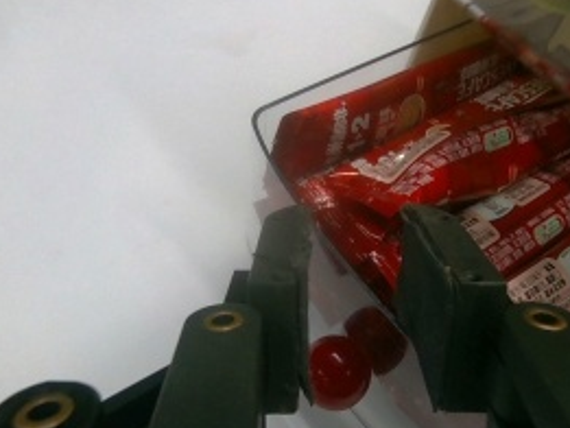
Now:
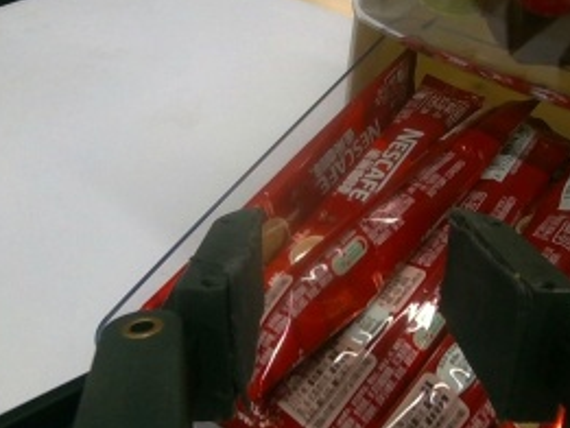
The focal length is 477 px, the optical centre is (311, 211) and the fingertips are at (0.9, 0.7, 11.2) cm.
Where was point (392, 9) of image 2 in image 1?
out of view
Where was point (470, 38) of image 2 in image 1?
[565, 43]
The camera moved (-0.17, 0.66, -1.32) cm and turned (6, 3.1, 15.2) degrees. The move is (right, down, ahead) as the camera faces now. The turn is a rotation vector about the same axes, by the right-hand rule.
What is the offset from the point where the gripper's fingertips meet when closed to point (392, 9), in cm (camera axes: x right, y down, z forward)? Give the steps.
In image 1: out of view, so can't triangulate
Depth ≈ 14.1 cm
Right of the camera = (x - centre x) · depth / focal length = (392 - 311) · 14.1 / 477 = 2.4 cm
Down from the camera = (y - centre y) · depth / focal length = (9 - 211) · 14.1 / 477 = -6.0 cm
Offset = (right, down, depth) - fingertips = (2.4, -6.0, 14.1) - (0.9, 0.7, 11.2) = (1.5, -6.7, 2.9) cm
Between the fingers? no
